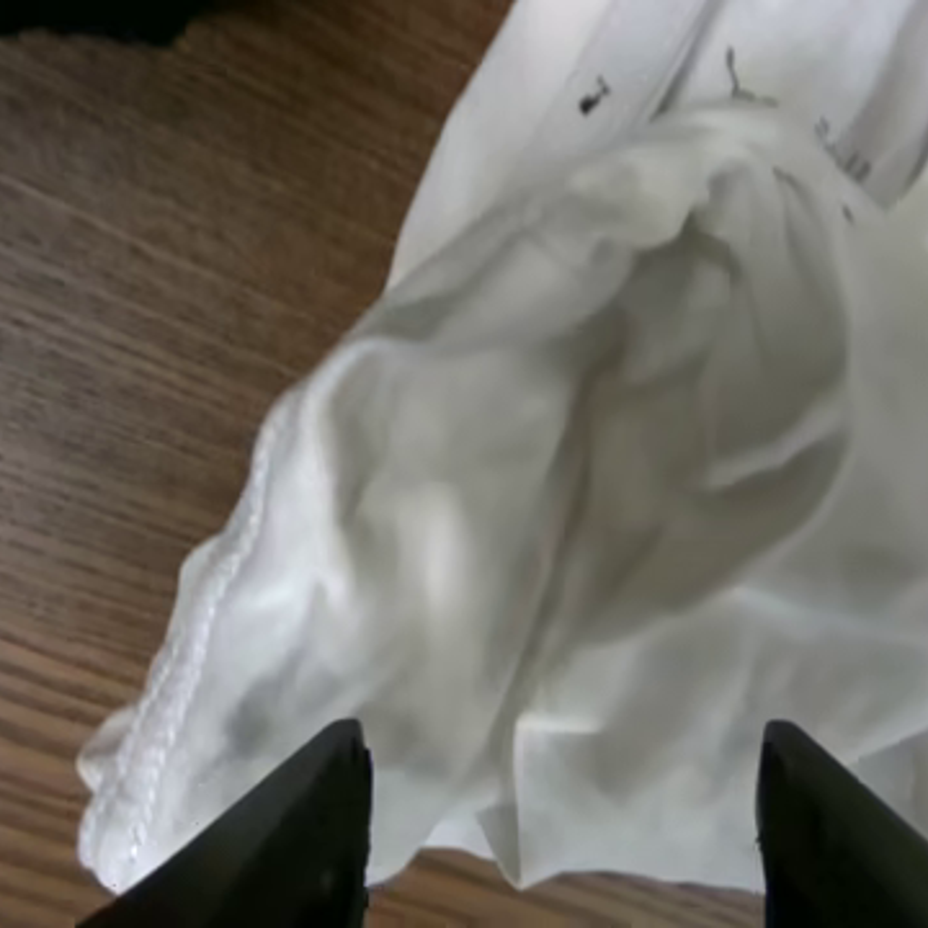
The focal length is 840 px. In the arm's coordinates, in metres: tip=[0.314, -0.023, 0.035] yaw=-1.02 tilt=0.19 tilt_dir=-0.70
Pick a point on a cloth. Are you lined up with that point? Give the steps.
Cloth: pixel (686, 491)
Where the gripper would land: (521, 588)
Gap right in the image ≈ 0.025 m
Gap up in the image ≈ 0.014 m
Image right, in the arm's axes = (cos(yaw), sin(yaw)) = (cos(-1.02), sin(-1.02)) = (0.523, -0.852)
Image up, in the arm's axes = (-sin(yaw), cos(yaw)) = (0.852, 0.523)
Move = gap right × image right + gap up × image up = 0.025 × (0.523, -0.852) + 0.014 × (0.852, 0.523) = (0.025, -0.014) m
Goal = tip + move = (0.314, -0.023) + (0.025, -0.014) = (0.339, -0.037) m
Length of the move = √(0.025² + (-0.014)²) = 0.029 m
Lined up (within 0.02 m)? 0.029 ≥ 0.02, so no
